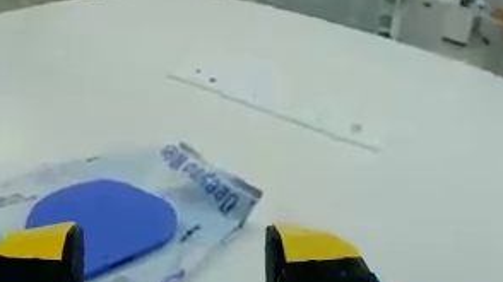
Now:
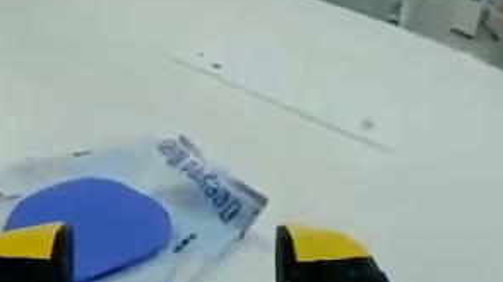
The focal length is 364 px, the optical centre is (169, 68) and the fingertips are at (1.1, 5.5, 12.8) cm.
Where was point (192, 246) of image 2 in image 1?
[196, 236]
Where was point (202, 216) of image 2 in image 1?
[204, 209]
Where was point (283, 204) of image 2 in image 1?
[275, 198]
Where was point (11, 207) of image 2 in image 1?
[29, 207]
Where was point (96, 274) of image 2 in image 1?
[112, 262]
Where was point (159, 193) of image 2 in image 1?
[166, 193]
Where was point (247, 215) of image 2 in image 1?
[244, 206]
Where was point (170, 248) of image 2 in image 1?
[176, 239]
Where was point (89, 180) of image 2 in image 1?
[101, 181]
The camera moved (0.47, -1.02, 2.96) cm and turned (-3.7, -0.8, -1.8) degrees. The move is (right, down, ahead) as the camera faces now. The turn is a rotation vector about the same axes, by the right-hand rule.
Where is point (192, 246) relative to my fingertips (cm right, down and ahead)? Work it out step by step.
In image 1: (196, 236)
Lens distortion: noticeable, but triangulation still works here
With the camera's turn undone = (196, 236) rotated by (3.7, 0.8, 1.8) degrees = (196, 209)
Disparity in y = 209 − 246 = -37 px
Pixels from centre = 209 − 68 = 141 px
Depth = (focal length × move down − pixels from centre × move ahead) / disparity = (364 × (-1.02) − 141 × 2.96) / (-37) = (-371.28 − 417.36) / (-37) = -788.64 / (-37) = 21.3 cm
Right of the camera ≈ 1.4 cm
Down from the camera ≈ 11.5 cm
Offset = (right, down, depth) − fingertips = (1.4, 11.5, 21.3) − (1.1, 5.5, 12.8) = (0.3, 6.0, 8.5) cm
Between the fingers? no
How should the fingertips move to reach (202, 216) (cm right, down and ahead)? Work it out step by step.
In image 1: (204, 209)
Lens distortion: small
With the camera's turn undone = (204, 209) rotated by (3.7, 0.8, 1.8) degrees = (204, 184)
Disparity in y = 184 − 216 = -32 px
Pixels from centre = 184 − 68 = 116 px
Depth = (focal length × move down − pixels from centre × move ahead) / disparity = (364 × (-1.02) − 116 × 2.96) / (-32) = (-371.28 − 343.36) / (-32) = -714.64 / (-32) = 22.3 cm
Right of the camera ≈ 2.1 cm
Down from the camera ≈ 9.6 cm
Offset = (right, down, depth) − fingertips = (2.1, 9.6, 22.3) − (1.1, 5.5, 12.8) = (1.0, 4.1, 9.5) cm
Between the fingers? no
